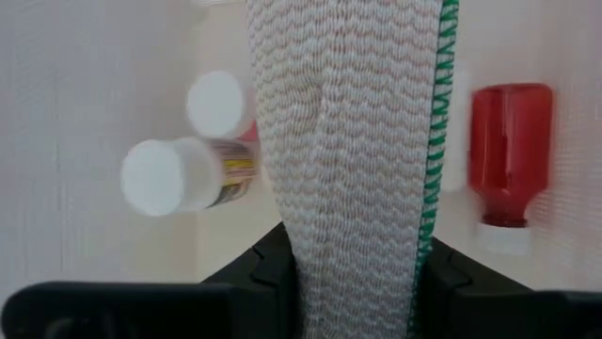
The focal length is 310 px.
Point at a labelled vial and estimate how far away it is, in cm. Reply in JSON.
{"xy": [184, 176], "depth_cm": 19.4}
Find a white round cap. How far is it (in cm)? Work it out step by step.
Location: (216, 102)
Endpoints: (215, 71), (215, 137)
Span in pixels = 137 - 71 = 66 px
Physical span: about 4.0 cm
Distance = focal length * physical span / span in pixels = 310 * 4.0 / 66 = 18.8 cm
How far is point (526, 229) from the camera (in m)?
0.210
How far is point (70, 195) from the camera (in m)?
0.301
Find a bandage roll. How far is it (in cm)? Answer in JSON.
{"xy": [354, 161], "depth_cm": 6.6}
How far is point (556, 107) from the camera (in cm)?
20.3
